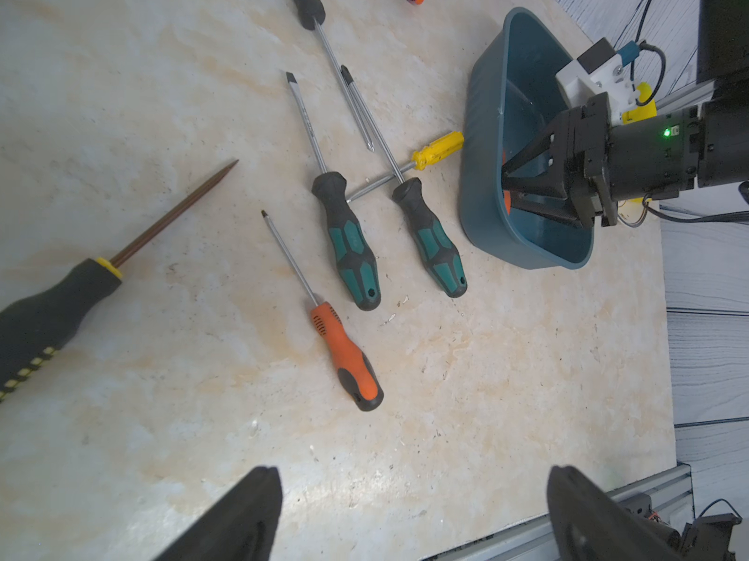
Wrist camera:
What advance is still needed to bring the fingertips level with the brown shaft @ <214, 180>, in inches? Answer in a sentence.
The axial distance from the jaws to the brown shaft @ <214, 180> is 6in.
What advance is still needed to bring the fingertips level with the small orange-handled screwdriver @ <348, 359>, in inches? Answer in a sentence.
The axial distance from the jaws to the small orange-handled screwdriver @ <348, 359> is 5in.
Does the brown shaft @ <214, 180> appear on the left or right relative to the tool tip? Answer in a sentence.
In the photo, the brown shaft @ <214, 180> is found to the left of the gripper.
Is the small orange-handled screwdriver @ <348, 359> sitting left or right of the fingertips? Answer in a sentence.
Relative to my fingers, the small orange-handled screwdriver @ <348, 359> is on my left.
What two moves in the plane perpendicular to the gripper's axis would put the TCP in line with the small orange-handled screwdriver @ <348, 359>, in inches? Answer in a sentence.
To center the small orange-handled screwdriver @ <348, 359> on the tool axis, the gripper moves 2in left and 2in down.
